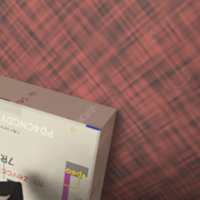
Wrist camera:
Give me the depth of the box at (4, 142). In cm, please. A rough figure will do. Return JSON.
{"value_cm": 13}
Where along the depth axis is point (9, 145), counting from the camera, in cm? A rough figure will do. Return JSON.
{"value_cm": 13}
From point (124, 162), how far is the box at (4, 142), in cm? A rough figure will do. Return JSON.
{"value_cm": 5}
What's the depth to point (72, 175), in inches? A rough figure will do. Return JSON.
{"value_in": 5}
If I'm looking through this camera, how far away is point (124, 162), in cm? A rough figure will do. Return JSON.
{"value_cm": 14}
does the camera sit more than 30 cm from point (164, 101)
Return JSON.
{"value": false}
